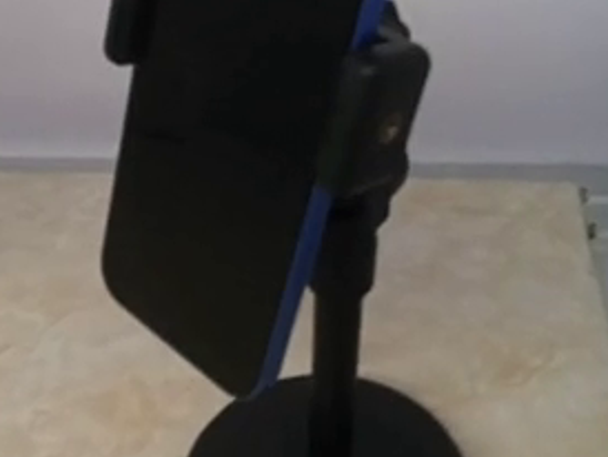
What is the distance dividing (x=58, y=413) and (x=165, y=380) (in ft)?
0.161

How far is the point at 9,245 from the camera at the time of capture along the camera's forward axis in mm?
554

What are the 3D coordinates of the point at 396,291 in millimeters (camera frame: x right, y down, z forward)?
(43, 30, 536)

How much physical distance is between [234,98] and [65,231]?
0.301 m

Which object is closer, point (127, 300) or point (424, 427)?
point (127, 300)

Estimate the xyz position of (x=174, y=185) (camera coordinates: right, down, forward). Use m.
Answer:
(-0.035, -0.012, 0.307)

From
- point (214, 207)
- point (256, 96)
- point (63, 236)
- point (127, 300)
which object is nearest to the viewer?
point (256, 96)

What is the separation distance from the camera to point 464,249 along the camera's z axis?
0.560m

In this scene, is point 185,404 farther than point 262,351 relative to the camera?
Yes

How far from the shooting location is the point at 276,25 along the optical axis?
26.8 cm

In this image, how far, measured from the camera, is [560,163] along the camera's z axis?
2.086 ft

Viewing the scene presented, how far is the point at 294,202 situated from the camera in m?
0.278

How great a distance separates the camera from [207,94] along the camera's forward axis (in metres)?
0.289

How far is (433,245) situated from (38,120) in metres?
0.231

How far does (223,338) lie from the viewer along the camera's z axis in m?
0.308

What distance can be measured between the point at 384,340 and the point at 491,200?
11.7cm

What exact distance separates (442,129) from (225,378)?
0.341 m

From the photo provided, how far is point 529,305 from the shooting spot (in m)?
0.531

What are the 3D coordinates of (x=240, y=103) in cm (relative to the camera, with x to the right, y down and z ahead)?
(-1.6, -3.1, 28.2)

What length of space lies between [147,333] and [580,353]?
0.641 ft

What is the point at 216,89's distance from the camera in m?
0.287

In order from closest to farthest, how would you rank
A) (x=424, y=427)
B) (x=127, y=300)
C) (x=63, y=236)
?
(x=127, y=300) < (x=424, y=427) < (x=63, y=236)
